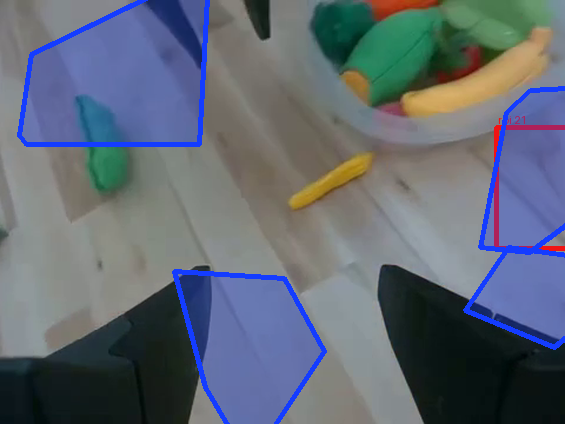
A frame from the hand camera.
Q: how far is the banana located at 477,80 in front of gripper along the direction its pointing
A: around 16.6 centimeters
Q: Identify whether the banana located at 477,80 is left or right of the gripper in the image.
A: right
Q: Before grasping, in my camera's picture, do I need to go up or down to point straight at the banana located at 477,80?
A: up
